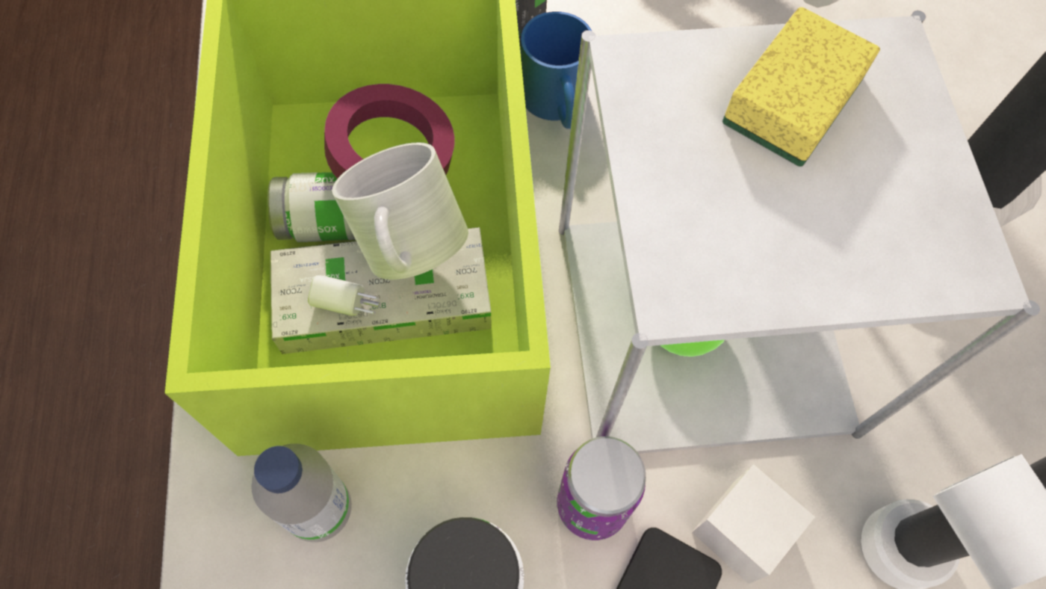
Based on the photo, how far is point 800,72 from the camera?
52.6cm

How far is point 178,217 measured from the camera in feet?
5.088

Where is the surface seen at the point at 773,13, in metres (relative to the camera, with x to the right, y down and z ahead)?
(0.280, -0.314, 0.942)

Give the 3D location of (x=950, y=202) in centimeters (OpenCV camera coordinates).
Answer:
(26.6, -5.7, 52.4)

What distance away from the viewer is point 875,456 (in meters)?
0.731

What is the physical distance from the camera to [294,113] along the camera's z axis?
0.867 meters

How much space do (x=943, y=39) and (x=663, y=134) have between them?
570 millimetres

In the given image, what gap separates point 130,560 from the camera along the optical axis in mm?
1295

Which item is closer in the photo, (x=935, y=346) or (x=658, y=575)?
(x=658, y=575)

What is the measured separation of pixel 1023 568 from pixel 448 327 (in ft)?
1.538

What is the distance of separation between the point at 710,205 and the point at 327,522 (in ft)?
1.236

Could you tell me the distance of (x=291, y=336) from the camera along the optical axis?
723mm

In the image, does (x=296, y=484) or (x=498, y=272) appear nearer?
(x=296, y=484)

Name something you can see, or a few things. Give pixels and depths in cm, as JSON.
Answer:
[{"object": "bottle", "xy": [300, 492], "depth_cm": 59.1}, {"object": "plug", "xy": [339, 296], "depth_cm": 70.9}]

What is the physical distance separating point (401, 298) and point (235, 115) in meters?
0.214

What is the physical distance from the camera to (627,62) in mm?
565

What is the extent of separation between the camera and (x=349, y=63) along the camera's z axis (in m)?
0.823

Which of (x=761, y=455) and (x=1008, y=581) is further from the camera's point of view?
(x=761, y=455)
